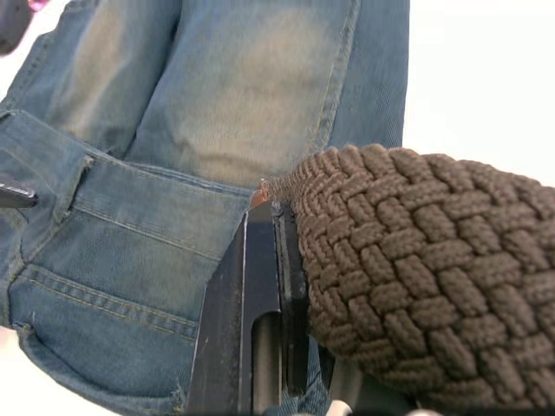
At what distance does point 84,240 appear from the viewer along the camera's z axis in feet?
0.817

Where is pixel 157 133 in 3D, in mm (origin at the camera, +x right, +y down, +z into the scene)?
(-101, -61, 288)

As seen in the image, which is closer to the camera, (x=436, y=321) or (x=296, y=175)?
(x=436, y=321)

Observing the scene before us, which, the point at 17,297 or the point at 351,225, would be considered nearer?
the point at 351,225

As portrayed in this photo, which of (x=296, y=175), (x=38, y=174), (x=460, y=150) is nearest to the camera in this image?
(x=296, y=175)

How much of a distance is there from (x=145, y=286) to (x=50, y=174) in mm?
140

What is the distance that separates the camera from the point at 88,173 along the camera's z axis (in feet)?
0.884

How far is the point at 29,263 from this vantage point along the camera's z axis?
244 millimetres

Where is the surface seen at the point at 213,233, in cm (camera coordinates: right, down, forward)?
(-4.2, 1.9, 22.8)

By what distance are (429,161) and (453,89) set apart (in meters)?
0.204

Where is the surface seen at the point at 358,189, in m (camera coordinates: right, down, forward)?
(0.016, -0.003, 0.064)

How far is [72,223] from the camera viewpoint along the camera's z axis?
256mm

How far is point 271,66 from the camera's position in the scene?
27.6 cm

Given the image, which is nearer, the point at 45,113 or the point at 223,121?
the point at 223,121

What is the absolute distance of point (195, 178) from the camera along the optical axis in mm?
251

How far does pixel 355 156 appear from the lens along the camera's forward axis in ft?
0.227

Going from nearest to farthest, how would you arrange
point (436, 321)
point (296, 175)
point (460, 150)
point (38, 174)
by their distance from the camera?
point (436, 321) < point (296, 175) < point (460, 150) < point (38, 174)

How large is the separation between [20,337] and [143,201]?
116mm

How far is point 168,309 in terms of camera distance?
8.54 inches

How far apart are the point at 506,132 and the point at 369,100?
8.6cm

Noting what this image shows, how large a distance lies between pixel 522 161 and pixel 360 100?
105 millimetres

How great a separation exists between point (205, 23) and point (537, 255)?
33.8 centimetres

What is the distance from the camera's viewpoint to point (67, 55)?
381 millimetres
